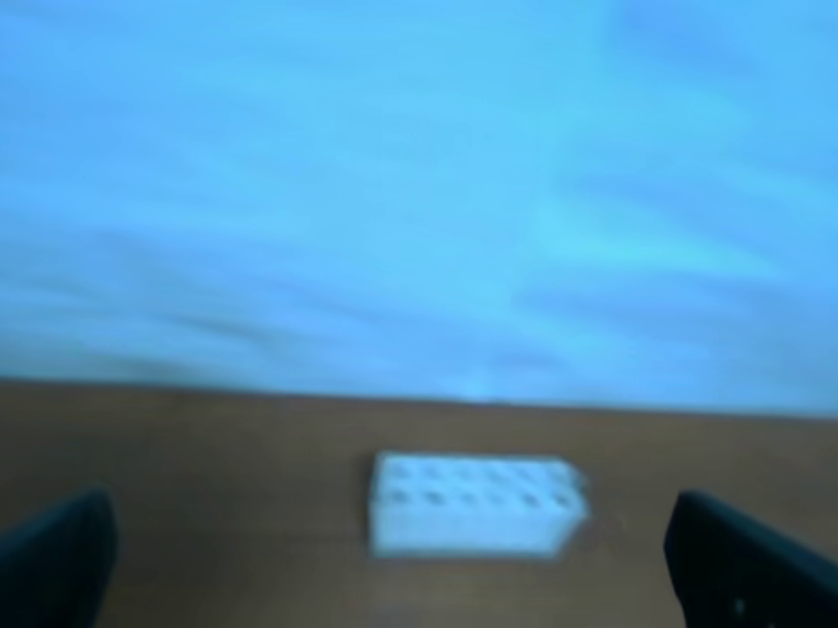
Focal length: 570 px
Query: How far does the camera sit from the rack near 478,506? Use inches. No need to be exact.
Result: 19
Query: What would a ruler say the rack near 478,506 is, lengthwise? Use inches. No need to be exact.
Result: 8
